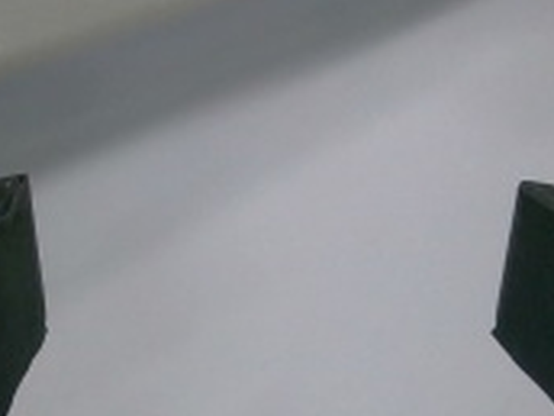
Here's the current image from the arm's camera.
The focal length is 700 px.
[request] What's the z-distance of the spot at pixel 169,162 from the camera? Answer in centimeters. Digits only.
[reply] 25.7
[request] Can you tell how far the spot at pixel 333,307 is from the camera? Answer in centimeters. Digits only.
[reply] 24.5
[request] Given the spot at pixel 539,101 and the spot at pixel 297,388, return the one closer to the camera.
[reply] spot at pixel 297,388
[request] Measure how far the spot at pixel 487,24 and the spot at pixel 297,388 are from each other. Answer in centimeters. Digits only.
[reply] 22.6
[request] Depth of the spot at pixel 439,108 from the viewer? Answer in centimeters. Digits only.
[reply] 31.8
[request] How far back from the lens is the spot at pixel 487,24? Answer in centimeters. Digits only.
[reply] 36.3
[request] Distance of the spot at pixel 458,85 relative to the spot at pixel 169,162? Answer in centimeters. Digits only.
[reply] 14.9
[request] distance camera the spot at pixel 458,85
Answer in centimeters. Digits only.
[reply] 33.1
